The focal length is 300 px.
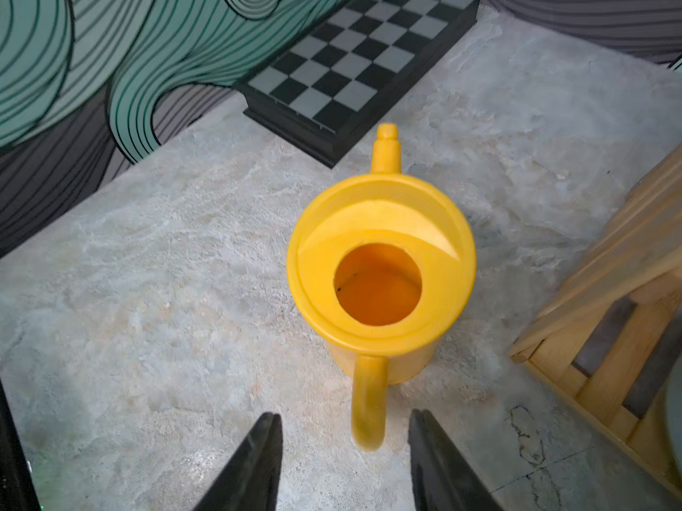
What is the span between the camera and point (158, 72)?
0.394 m

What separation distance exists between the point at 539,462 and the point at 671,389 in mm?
90

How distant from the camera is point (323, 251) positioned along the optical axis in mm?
161

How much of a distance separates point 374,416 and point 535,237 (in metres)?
0.219

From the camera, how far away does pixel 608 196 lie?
0.277 m

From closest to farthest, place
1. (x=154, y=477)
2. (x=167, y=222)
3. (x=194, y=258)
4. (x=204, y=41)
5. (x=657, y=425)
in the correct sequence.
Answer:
(x=657, y=425) → (x=154, y=477) → (x=194, y=258) → (x=167, y=222) → (x=204, y=41)

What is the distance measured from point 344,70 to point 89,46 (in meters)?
0.288

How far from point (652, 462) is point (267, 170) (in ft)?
1.225

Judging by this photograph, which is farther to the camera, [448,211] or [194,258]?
[194,258]

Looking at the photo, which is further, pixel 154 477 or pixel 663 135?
pixel 663 135

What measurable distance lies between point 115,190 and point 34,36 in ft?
0.501

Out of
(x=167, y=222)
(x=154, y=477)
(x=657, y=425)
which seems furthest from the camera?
(x=167, y=222)

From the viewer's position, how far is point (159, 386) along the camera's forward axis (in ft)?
0.817

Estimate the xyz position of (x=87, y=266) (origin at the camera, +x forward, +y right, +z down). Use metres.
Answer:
(0.309, -0.263, 0.011)

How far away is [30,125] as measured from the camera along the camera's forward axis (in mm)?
338

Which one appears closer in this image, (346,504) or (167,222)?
(346,504)

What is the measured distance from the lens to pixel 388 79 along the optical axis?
0.335 meters

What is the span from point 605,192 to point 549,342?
163mm

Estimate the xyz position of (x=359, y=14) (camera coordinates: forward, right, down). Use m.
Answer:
(0.385, 0.024, -0.289)

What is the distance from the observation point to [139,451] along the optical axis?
0.753 ft

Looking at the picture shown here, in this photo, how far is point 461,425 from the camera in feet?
0.699

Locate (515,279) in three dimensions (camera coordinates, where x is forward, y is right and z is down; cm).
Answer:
(25.2, 14.7, 1.9)

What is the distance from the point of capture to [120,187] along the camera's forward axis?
0.351 metres
